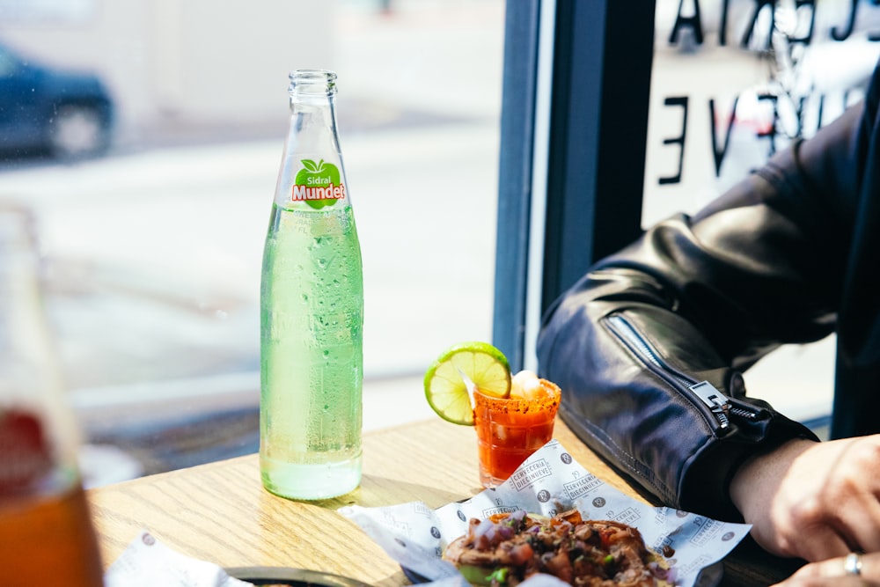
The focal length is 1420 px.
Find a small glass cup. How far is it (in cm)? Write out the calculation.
Location: (512, 430)
Edges: (480, 481), (552, 383)
Apparent size = sqrt((552 - 480)^2 + (481 - 383)^2) = 122 px
True size ≈ 7.2 cm
Distance from the camera = focal length * true size / apparent size = 1420 * 7.2 / 122 = 83.8 cm
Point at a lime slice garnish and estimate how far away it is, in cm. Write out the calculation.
Location: (456, 385)
Edges: (430, 405), (502, 353)
Apparent size = sqrt((502 - 430)^2 + (405 - 353)^2) = 89 px
True size ≈ 5.3 cm
Distance from the camera = focal length * true size / apparent size = 1420 * 5.3 / 89 = 84.6 cm
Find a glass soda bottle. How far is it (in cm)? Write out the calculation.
Location: (312, 309)
Edges: (309, 499), (312, 69)
Apparent size = sqrt((312 - 309)^2 + (499 - 69)^2) = 430 px
True size ≈ 24.4 cm
Distance from the camera = focal length * true size / apparent size = 1420 * 24.4 / 430 = 80.6 cm
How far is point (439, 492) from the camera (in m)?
0.831
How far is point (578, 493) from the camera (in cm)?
78.7
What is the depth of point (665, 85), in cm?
115.6
